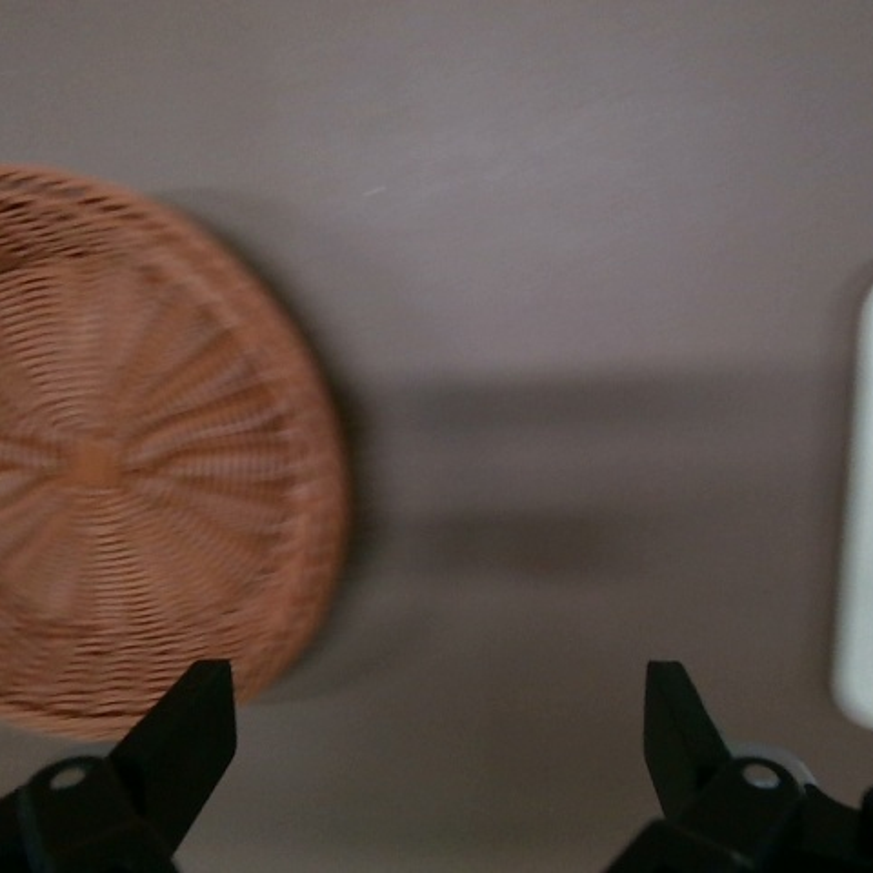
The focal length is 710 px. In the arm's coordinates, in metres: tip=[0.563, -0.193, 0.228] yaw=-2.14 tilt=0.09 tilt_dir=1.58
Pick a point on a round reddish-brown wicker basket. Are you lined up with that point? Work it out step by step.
Round reddish-brown wicker basket: at (131, 471)
Going straight down, the gripper lands at: (504, 454)
Error right in the image ~ -0.203 m
Error up in the image ~ -0.008 m
Image right, in the arm's axes = (cos(yaw), sin(yaw)) = (cos(-2.14), sin(-2.14)) = (-0.539, -0.842)
Image up, in the arm's axes = (-sin(yaw), cos(yaw)) = (0.842, -0.539)
Move = error right * image right + error up * image up = -0.203 * (-0.539, -0.842) + (-0.008) * (0.842, -0.539) = (0.103, 0.175) m
Target = tip + move = (0.563, -0.193) + (0.103, 0.175) = (0.666, -0.018) m
Length of the move = sqrt(0.103**2 + 0.175**2) = 0.203 m
Lined up (within 0.02 m)? 0.203 >= 0.02, so no
